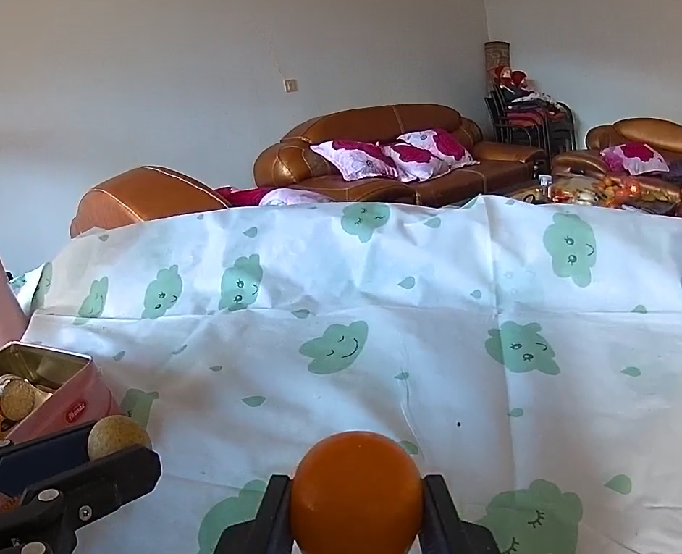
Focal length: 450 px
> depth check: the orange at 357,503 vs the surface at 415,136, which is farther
The surface at 415,136.
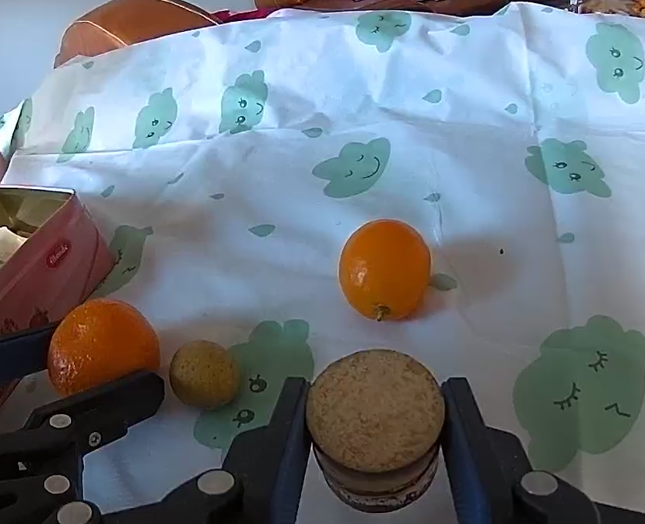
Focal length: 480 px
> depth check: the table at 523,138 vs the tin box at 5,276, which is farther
The table.
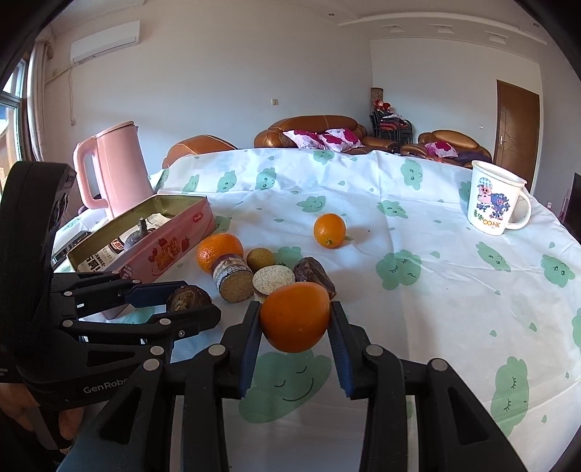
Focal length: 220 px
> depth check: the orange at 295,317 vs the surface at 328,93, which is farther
The surface at 328,93.
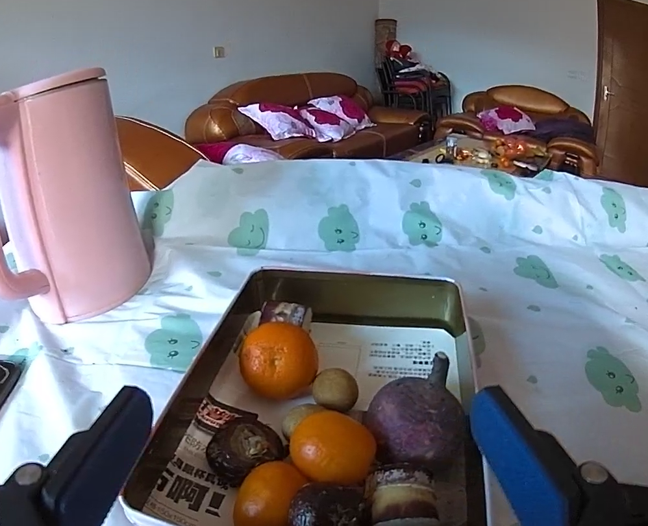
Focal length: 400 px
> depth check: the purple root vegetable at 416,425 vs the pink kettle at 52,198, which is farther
The pink kettle.
